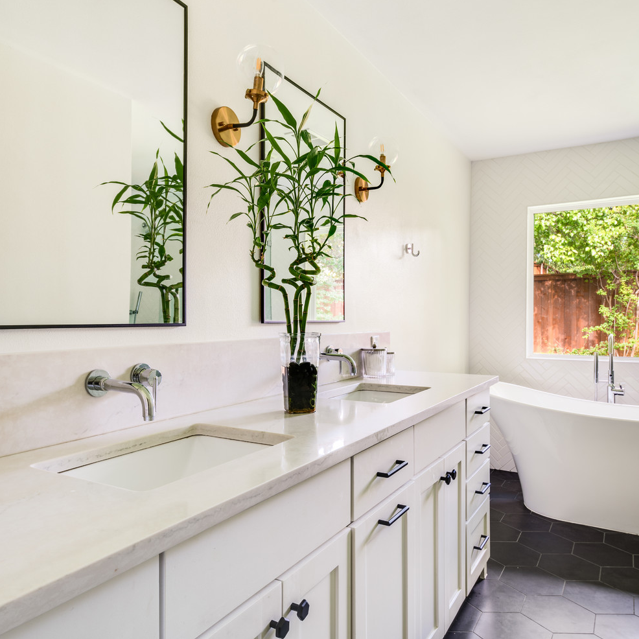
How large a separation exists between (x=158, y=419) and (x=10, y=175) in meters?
0.67

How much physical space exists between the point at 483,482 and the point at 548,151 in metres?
2.79

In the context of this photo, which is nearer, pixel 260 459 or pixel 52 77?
pixel 260 459

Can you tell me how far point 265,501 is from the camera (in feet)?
2.81

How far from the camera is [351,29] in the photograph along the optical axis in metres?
2.28

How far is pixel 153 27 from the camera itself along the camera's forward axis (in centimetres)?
139

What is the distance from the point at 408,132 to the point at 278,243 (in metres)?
1.55

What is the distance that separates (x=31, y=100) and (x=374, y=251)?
1759 millimetres

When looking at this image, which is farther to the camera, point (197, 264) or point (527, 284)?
point (527, 284)

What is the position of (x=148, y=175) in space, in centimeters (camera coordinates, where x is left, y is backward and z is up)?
(46, -136, 38)

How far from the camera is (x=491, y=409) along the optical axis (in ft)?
10.2

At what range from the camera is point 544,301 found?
3947 mm

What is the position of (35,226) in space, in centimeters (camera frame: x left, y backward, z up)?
(61, -110, 20)

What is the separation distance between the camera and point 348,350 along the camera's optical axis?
2279 millimetres

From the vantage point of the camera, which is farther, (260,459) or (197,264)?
(197,264)

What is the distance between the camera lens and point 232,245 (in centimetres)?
167

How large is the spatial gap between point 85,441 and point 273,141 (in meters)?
0.86

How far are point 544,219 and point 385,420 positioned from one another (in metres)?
3.24

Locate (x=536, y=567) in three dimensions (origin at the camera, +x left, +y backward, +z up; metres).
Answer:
(-1.02, -2.40, -1.17)

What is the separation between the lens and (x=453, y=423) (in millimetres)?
1781

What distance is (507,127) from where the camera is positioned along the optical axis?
341cm

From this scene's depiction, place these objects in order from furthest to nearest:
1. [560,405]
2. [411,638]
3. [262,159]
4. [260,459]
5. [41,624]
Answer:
[560,405]
[262,159]
[411,638]
[260,459]
[41,624]

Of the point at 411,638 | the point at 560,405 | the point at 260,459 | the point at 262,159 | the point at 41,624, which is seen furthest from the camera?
the point at 560,405
